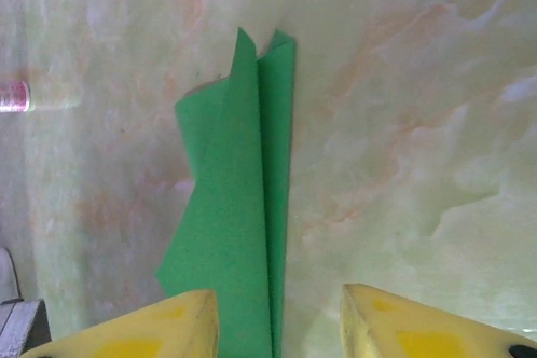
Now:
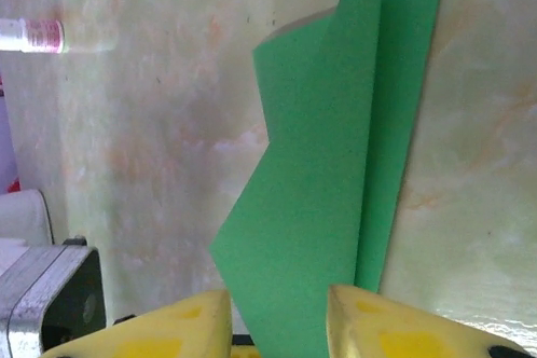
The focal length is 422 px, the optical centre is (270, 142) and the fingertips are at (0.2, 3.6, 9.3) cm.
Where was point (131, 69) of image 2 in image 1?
[96, 122]
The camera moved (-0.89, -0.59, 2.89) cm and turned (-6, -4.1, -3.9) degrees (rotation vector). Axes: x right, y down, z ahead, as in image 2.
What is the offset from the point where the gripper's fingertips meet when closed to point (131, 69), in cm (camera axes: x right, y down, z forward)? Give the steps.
In image 1: (96, 122)
Lens distortion: small
With the camera's turn undone = (96, 122) rotated by (6, 4.1, 3.9) degrees = (132, 68)
Disparity in x = 132 - 131 = 1 px, too small to triangulate
Estimated depth ≈ 28.6 cm
Right of the camera = (x - centre x) × depth / focal length = (131 - 270) × 28.6 / 422 = -9.4 cm
Down from the camera = (y - centre y) × depth / focal length = (69 - 142) × 28.6 / 422 = -4.9 cm
Offset = (right, down, depth) - fingertips = (-9.4, -4.9, 28.6) - (0.2, 3.6, 9.3) = (-9.6, -8.5, 19.3) cm
If I closed now, would that point be between the fingertips? no
